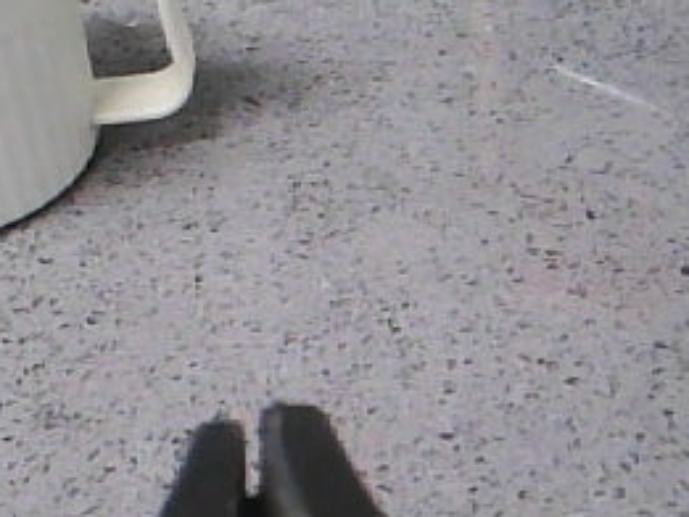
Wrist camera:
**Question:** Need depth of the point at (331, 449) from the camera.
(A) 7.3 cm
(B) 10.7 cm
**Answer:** B

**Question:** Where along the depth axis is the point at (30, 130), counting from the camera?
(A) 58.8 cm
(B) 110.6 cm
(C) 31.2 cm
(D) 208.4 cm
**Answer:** C

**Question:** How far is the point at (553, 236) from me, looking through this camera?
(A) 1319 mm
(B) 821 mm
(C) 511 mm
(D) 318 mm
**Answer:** D

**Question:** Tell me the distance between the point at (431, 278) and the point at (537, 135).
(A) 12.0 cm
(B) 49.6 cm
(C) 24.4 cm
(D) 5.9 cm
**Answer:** D

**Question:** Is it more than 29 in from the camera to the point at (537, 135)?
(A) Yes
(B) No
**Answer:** B

